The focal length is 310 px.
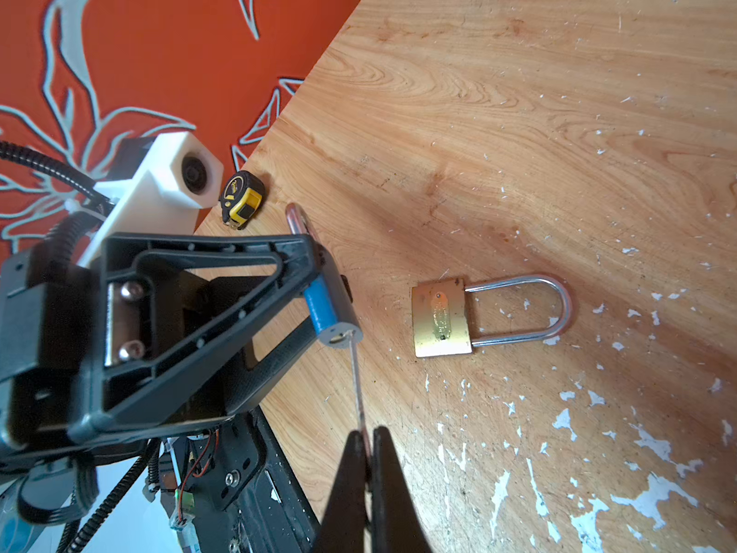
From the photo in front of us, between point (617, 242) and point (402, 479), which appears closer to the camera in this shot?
point (402, 479)

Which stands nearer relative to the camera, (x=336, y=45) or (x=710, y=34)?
(x=710, y=34)

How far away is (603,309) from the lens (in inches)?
8.34

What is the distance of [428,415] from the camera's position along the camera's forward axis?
246 millimetres

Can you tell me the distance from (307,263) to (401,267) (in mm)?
195

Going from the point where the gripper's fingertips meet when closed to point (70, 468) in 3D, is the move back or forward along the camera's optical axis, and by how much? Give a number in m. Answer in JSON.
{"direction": "forward", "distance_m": 0.034}

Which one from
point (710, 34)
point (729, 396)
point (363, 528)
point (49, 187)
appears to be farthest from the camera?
point (49, 187)

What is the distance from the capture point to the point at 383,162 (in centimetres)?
35.4

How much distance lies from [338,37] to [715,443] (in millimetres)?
593

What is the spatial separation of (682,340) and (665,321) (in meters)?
0.01

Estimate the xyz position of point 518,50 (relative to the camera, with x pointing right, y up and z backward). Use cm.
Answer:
(15.4, 21.8, -31.1)

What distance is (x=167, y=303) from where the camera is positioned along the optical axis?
118 millimetres

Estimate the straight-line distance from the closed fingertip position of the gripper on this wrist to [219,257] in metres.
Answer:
0.08

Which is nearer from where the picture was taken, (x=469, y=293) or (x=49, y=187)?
(x=469, y=293)

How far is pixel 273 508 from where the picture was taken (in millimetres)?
288

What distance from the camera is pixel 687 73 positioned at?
230 mm

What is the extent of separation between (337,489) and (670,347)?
0.740 ft

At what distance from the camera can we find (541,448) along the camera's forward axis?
0.21m

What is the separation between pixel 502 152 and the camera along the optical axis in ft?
0.93

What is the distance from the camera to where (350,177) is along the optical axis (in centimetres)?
37.2

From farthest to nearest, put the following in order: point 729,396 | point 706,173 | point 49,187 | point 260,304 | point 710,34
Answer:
point 49,187
point 710,34
point 706,173
point 729,396
point 260,304

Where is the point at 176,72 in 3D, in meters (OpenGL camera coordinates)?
(-0.274, 0.272, -0.433)

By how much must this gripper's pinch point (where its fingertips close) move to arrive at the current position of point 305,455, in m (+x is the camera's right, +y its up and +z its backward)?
(-0.057, -0.104, -0.191)

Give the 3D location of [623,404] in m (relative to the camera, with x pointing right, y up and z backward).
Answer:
(0.158, -0.074, -0.193)

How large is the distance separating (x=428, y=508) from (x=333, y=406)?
10.7cm

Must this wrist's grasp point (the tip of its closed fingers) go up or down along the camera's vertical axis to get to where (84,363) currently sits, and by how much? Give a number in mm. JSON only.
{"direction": "up", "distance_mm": 22}

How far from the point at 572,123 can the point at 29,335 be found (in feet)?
1.16
